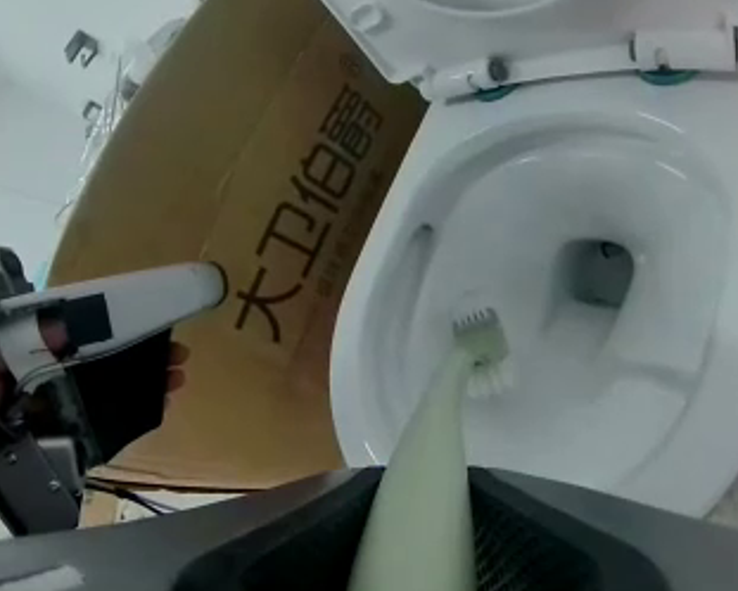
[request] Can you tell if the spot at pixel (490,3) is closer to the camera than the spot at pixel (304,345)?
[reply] yes
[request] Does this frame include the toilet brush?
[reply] yes
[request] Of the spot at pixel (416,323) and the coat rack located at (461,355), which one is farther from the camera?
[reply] no coat rack visible
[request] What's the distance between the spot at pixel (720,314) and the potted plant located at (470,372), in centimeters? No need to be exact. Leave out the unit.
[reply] no potted plant in view
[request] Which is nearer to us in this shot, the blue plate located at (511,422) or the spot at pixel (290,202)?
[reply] not found
